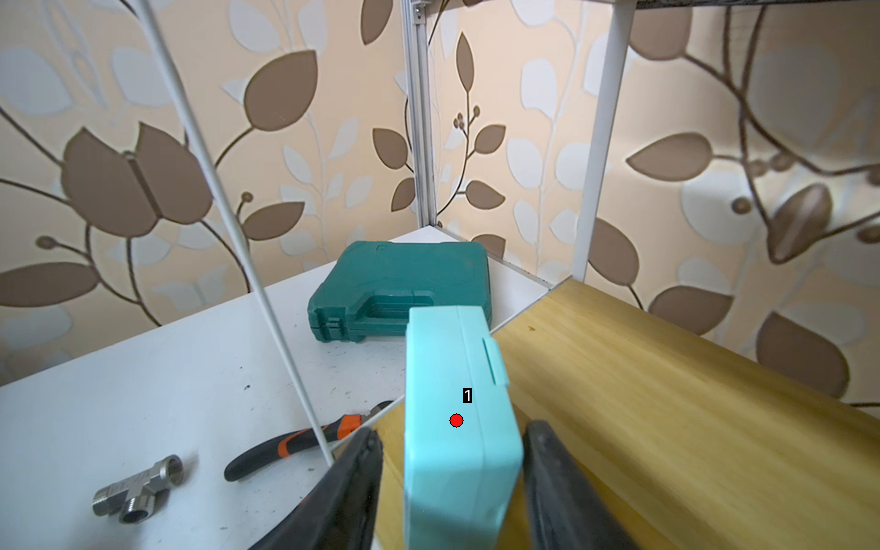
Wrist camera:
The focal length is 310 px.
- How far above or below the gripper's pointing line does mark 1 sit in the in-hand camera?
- up 1.6 cm
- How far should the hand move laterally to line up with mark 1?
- right 0.2 cm
